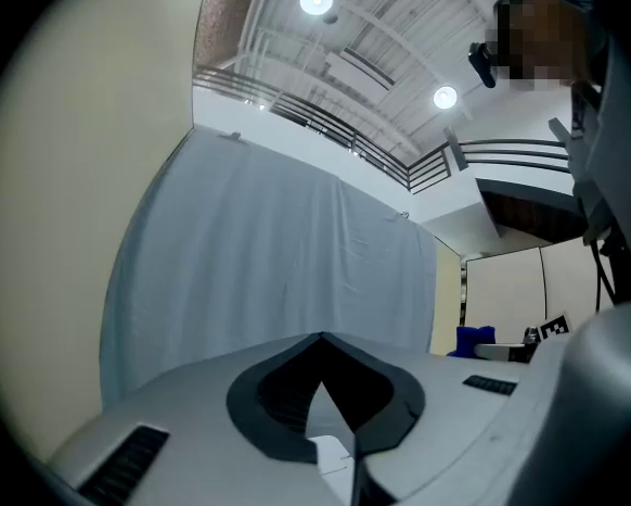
**Range to the surface at (x=192, y=202), in millimetres? No need to be exact. Return JSON.**
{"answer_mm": 567}

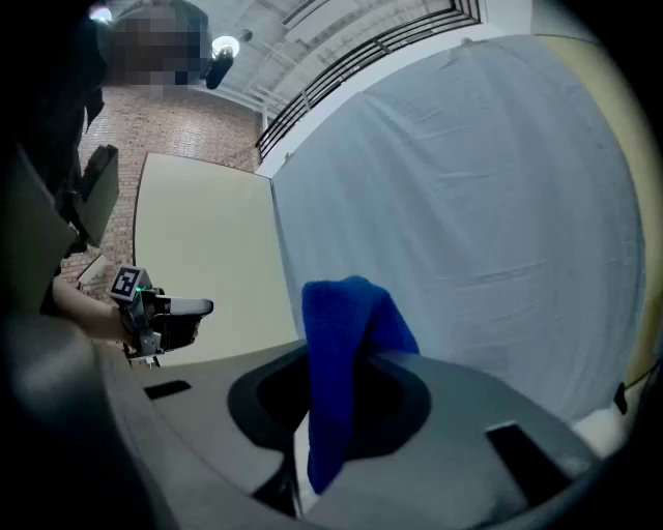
**Range to the surface at (x=210, y=151), in millimetres? No need to be exact. Return JSON.**
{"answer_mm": 1736}

